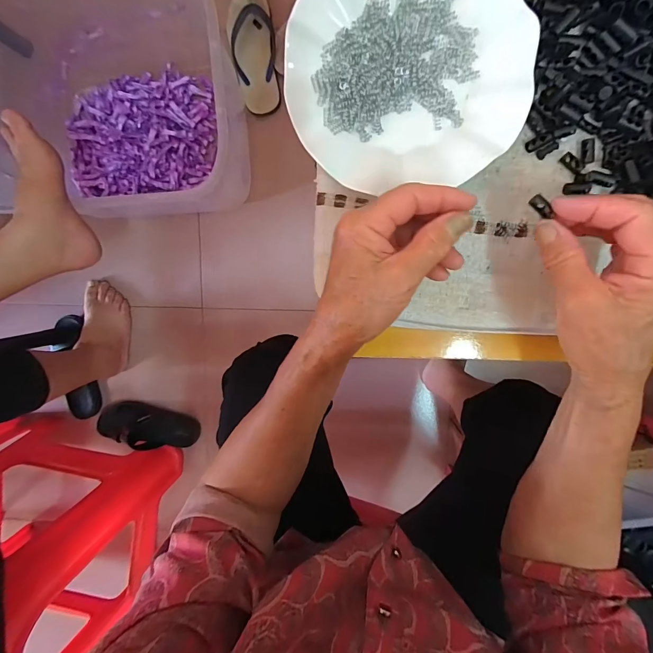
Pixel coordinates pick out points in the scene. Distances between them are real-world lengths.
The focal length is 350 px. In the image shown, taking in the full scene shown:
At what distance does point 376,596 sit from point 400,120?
38.3cm

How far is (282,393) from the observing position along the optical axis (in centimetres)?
27.6

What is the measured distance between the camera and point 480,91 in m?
0.280

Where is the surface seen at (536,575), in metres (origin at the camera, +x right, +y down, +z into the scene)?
(0.185, 0.219, 0.311)

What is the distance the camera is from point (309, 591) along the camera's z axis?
0.253 metres

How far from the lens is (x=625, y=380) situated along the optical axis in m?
0.227

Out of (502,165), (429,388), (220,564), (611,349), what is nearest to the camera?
(611,349)

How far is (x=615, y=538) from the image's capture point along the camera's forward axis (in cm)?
28.8

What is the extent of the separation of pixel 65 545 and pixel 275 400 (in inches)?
24.22

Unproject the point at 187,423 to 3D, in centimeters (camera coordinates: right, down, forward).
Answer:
(-34.1, 23.8, 86.5)

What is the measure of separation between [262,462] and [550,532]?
25.2 cm

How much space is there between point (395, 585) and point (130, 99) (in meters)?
0.938

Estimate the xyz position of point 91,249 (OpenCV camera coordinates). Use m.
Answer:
(-0.369, -0.121, 0.554)

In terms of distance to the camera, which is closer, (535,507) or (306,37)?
(306,37)

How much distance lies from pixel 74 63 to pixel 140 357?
25.76 inches

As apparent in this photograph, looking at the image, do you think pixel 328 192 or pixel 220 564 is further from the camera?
pixel 328 192

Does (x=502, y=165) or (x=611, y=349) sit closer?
(x=611, y=349)

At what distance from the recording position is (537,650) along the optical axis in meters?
0.271

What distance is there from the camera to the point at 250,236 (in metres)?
0.831

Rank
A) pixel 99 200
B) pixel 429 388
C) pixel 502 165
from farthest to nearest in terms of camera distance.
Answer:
pixel 429 388 > pixel 99 200 > pixel 502 165

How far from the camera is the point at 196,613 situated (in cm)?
22.2

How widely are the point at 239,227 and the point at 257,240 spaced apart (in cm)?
5.3

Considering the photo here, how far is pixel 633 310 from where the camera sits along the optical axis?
21.1 cm
